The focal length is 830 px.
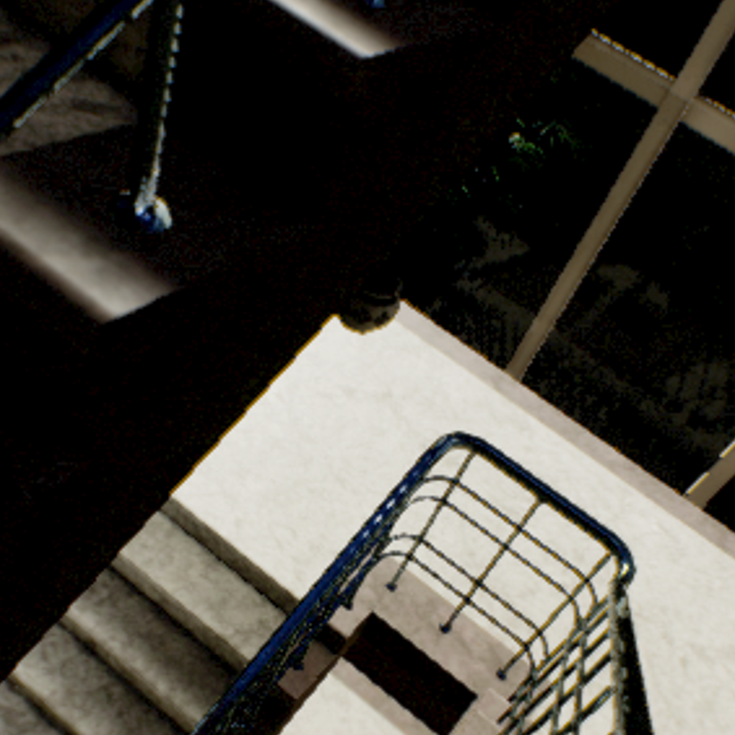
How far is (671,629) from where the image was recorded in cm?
414

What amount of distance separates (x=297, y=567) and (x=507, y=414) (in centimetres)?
194

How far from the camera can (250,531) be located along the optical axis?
12.2ft

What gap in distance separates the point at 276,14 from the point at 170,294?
0.93 ft

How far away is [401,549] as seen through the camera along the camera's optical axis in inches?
155

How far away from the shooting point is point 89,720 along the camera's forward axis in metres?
3.30

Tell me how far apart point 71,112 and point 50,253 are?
255mm

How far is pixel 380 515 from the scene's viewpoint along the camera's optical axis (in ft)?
9.56

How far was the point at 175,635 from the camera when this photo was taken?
3.56 metres

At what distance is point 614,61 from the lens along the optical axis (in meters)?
4.63

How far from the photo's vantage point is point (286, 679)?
338cm

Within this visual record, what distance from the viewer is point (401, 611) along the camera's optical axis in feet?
12.0

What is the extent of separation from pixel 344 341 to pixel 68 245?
14.2ft

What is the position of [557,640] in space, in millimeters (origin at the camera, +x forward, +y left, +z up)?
(3827, -906, -1317)

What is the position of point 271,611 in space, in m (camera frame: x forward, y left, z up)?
(3.63, 0.44, -1.12)

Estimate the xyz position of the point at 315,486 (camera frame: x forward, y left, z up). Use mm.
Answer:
(4078, 262, -616)
